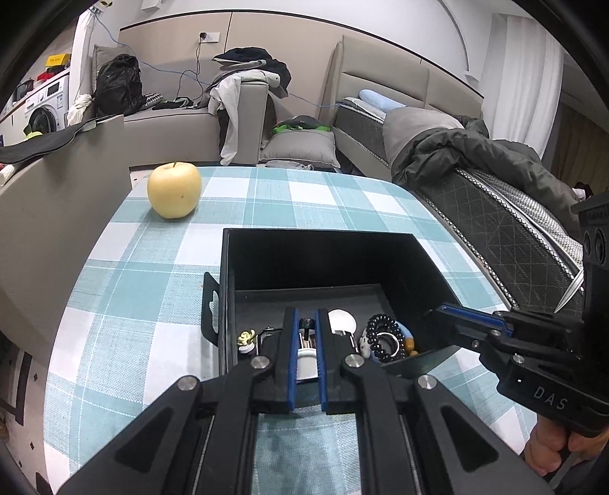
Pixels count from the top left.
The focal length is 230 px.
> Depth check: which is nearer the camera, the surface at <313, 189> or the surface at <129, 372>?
the surface at <129, 372>
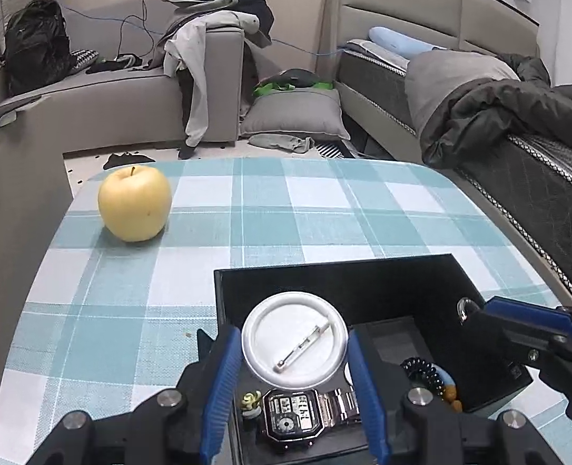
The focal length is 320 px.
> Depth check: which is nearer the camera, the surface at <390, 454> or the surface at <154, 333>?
the surface at <390, 454>
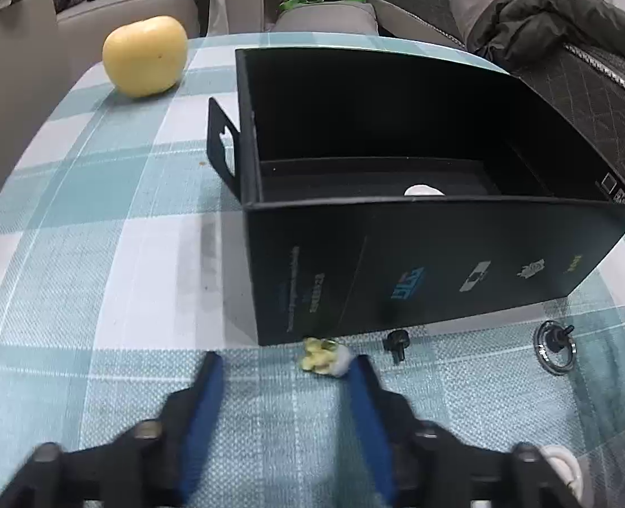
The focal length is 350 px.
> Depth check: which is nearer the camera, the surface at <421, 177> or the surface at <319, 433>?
the surface at <319, 433>
